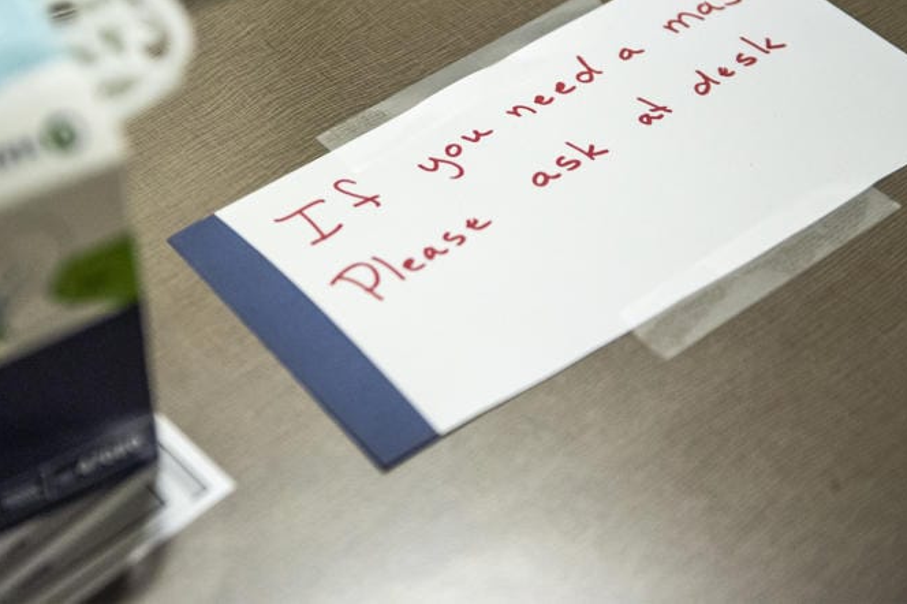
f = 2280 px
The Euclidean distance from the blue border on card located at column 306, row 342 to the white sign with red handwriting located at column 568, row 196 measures 3.6 inches.
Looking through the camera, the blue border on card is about 24.8 inches away.
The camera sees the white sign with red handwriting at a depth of 26.2 inches.
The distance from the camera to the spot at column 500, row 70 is 27.8 inches.
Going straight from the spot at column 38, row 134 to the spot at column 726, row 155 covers 9.8 inches.
